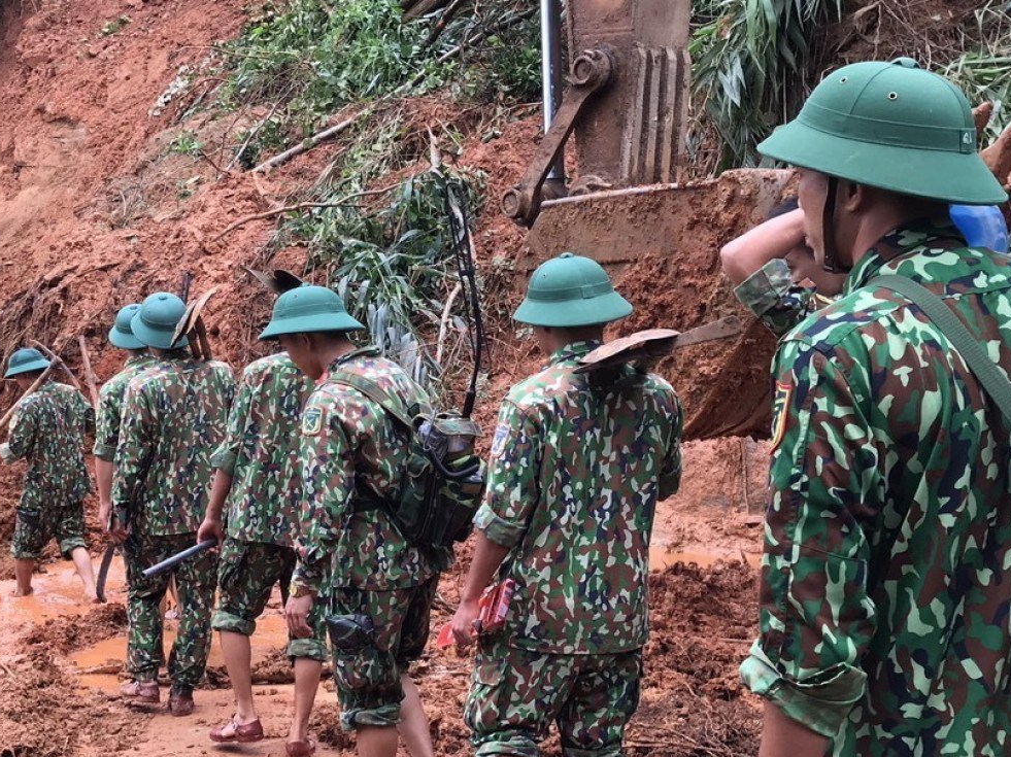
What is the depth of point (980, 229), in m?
2.527
